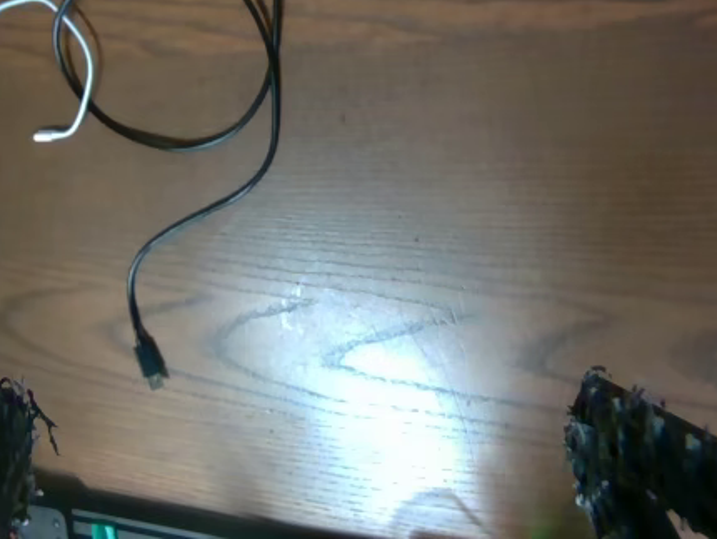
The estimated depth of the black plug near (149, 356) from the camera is 17.6 inches.
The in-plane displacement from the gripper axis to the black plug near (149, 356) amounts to 4.6 inches left and 8.1 inches down.
